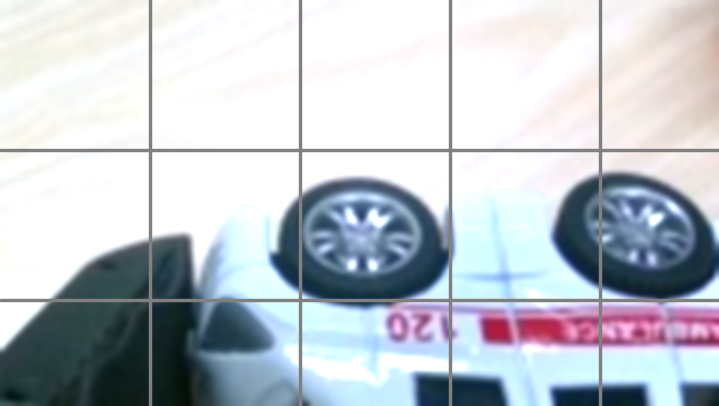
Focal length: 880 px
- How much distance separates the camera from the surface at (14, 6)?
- 186 millimetres
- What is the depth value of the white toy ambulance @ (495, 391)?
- 75 millimetres
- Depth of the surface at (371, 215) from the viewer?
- 88 millimetres
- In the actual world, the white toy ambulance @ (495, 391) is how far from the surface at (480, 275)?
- 13 millimetres
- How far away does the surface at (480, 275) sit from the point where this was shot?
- 85 millimetres
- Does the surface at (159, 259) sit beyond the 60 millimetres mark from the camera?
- yes
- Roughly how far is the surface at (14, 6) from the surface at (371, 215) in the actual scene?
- 128 millimetres
